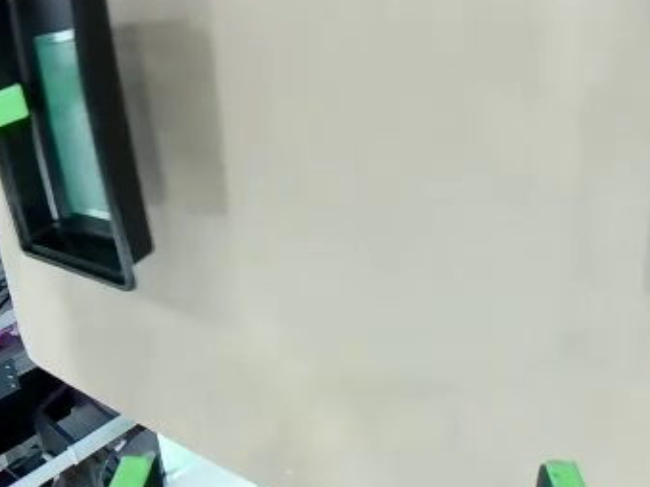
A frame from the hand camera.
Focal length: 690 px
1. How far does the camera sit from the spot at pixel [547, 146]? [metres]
0.267
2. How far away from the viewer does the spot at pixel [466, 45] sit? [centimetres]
27.4
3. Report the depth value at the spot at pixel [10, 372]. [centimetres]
161.8
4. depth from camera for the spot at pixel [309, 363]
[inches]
15.5
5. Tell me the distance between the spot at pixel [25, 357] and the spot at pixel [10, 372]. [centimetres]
5.8
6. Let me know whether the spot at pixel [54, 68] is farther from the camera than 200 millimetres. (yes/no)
Yes.
